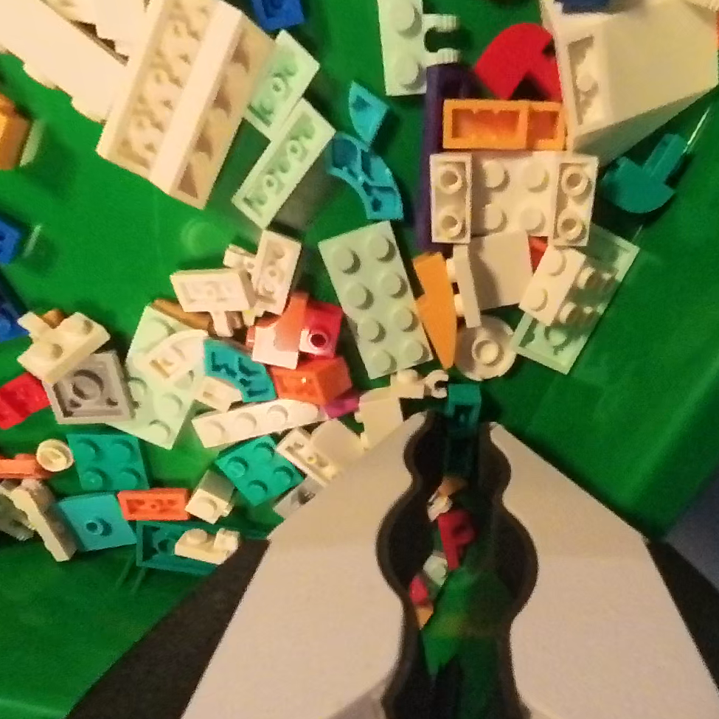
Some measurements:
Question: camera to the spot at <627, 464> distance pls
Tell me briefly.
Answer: 4.2 inches, roughly.

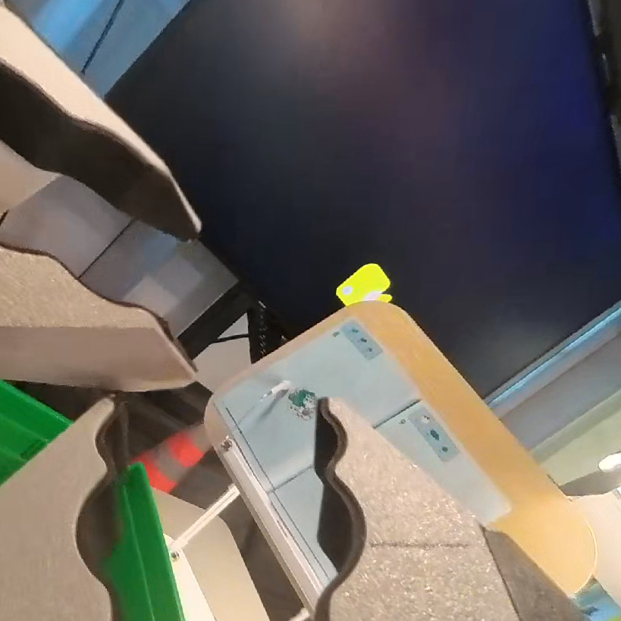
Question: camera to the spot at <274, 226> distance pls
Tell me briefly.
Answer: 63.0 inches, roughly.

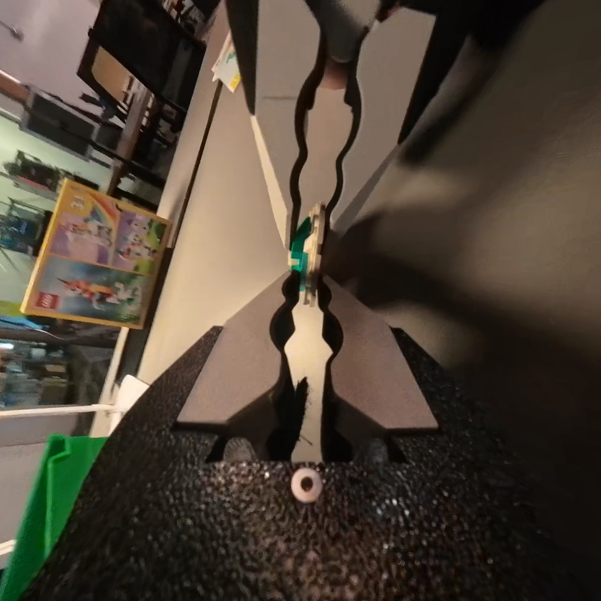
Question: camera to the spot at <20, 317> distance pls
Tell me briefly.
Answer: 176.1 inches, roughly.

